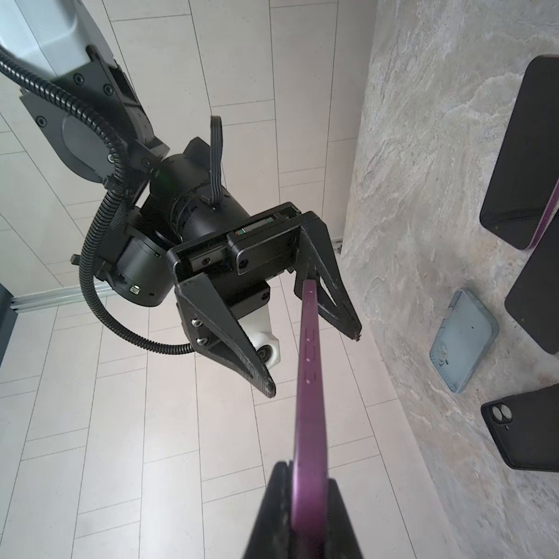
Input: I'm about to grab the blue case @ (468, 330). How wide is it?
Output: 7.6 cm wide.
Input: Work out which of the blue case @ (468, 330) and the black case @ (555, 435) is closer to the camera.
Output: The black case is closer.
